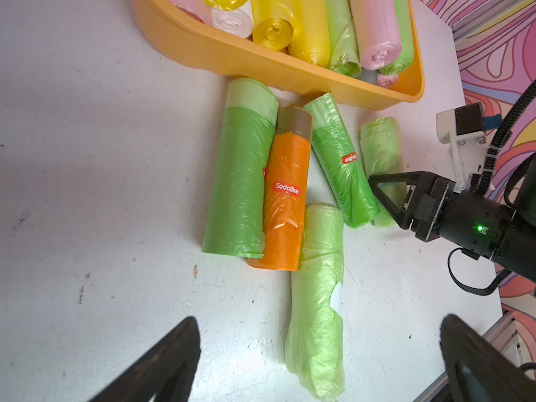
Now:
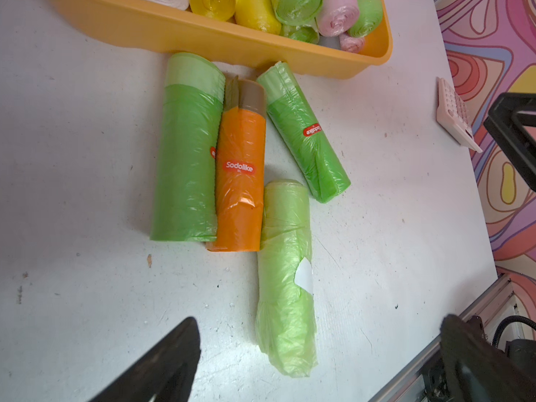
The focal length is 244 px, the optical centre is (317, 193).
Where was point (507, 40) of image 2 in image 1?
[522, 86]
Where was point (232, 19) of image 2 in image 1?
[286, 49]
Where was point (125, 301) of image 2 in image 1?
[171, 309]
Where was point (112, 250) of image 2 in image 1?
[164, 258]
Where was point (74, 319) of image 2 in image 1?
[125, 323]
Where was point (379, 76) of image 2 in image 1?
[405, 110]
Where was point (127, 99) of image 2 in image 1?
[189, 115]
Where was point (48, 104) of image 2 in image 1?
[123, 115]
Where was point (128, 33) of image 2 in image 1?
[203, 57]
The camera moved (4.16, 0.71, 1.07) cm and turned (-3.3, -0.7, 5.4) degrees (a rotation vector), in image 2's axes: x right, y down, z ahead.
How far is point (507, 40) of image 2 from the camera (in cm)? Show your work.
In image 1: (522, 86)
Lens distortion: small, but non-square pixels can throw off triangulation
Depth by eye ≈ 56.1 cm
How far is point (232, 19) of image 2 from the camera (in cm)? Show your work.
In image 1: (286, 49)
Lens distortion: small, but non-square pixels can throw off triangulation
Depth by eye ≈ 26.2 cm
